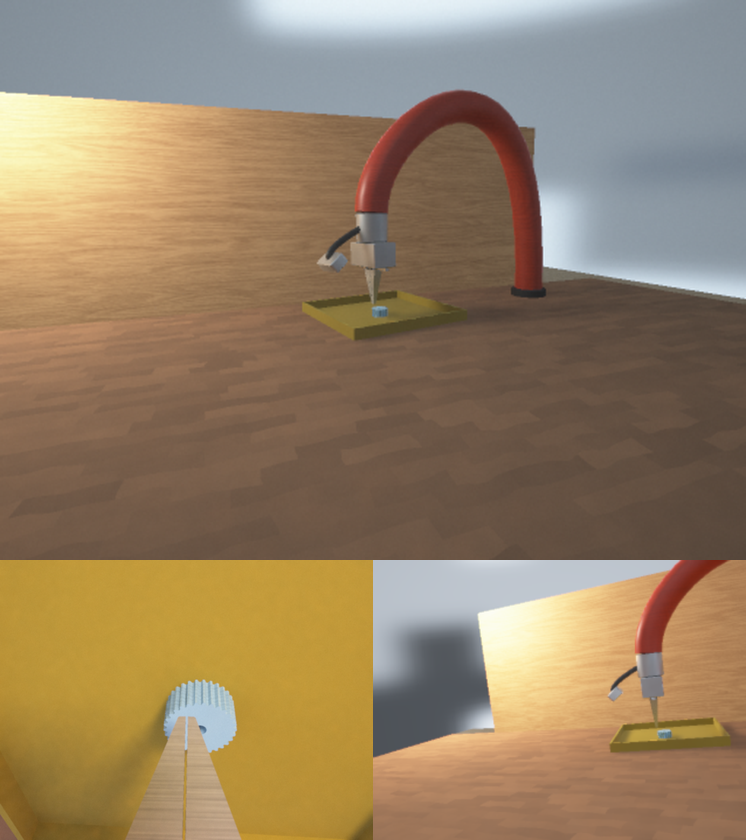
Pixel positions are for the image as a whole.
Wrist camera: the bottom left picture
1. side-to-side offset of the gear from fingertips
0.008 meters to the right
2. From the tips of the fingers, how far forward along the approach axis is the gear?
Around 0.013 meters
